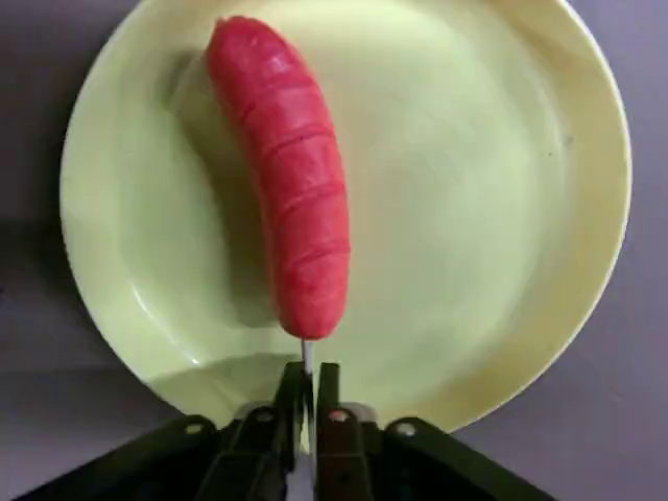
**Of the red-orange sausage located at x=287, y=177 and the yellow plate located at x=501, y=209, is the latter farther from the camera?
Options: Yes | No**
Yes

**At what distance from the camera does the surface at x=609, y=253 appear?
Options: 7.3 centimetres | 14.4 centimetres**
14.4 centimetres

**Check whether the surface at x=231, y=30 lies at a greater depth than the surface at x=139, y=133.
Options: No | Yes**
No

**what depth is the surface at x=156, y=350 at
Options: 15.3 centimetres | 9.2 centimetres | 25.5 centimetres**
15.3 centimetres

